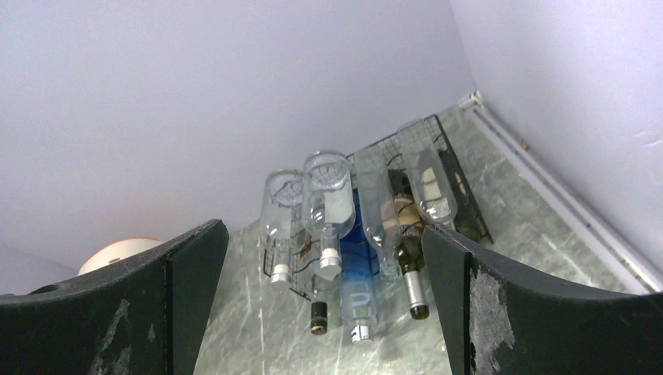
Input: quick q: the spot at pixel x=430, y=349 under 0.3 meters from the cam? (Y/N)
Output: N
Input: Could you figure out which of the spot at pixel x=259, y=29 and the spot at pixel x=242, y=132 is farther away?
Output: The spot at pixel x=242, y=132, I'd say.
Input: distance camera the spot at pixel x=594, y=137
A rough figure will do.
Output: 0.44 meters from the camera.
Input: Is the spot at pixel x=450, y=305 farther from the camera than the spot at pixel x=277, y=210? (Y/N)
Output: N
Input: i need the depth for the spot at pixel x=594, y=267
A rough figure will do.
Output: About 0.48 meters.
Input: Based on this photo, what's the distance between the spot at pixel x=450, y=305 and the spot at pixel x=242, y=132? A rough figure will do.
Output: approx 0.72 meters
